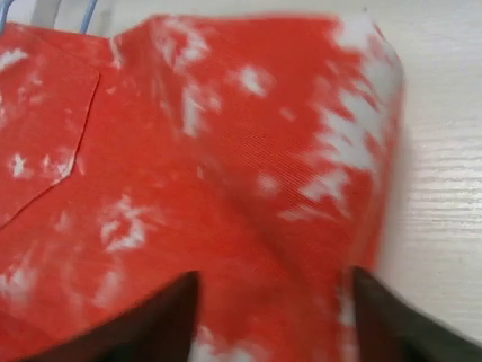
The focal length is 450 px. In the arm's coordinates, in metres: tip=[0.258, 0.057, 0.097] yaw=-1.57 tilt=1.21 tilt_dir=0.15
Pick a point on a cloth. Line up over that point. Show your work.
Cloth: at (101, 167)
Where the gripper would land: (294, 286)
Gap right in the picture ≈ -0.111 m
Gap up in the picture ≈ 0.071 m
Picture right, in the arm's axes = (cos(yaw), sin(yaw)) = (cos(-1.57), sin(-1.57)) = (0.001, -1.000)
Picture up, in the arm's axes = (-sin(yaw), cos(yaw)) = (1.000, 0.001)
Move = gap right × picture right + gap up × picture up = -0.111 × (0.001, -1.000) + 0.071 × (1.000, 0.001) = (0.071, 0.111) m
New position = tip + move = (0.258, 0.057) + (0.071, 0.111) = (0.329, 0.168) m
Distance to move = √(0.071² + 0.111²) = 0.132 m
Lined up already (within 0.02 m)? 0.132 ≥ 0.02, so no
